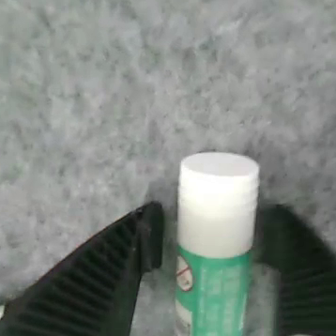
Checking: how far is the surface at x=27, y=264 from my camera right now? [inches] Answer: 5 inches from the camera.
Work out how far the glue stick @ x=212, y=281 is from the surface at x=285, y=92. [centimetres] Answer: They're about 5 centimetres apart.
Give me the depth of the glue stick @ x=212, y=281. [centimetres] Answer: Roughly 11 centimetres from the viewpoint.
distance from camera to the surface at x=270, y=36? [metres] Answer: Its depth is about 0.10 metres.
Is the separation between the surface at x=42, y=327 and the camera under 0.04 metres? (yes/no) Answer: No
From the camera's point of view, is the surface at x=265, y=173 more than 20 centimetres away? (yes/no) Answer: No
